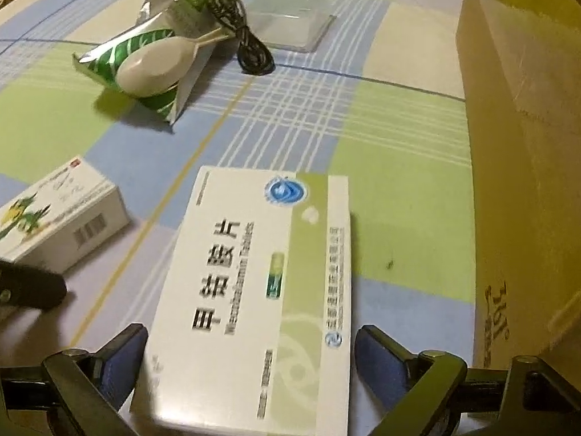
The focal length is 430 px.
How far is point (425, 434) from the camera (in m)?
0.065
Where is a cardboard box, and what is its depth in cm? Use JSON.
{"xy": [248, 351], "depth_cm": 12.5}
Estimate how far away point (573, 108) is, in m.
0.094
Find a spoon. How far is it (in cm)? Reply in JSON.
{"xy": [160, 64], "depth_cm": 25.2}
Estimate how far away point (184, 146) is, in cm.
24.7
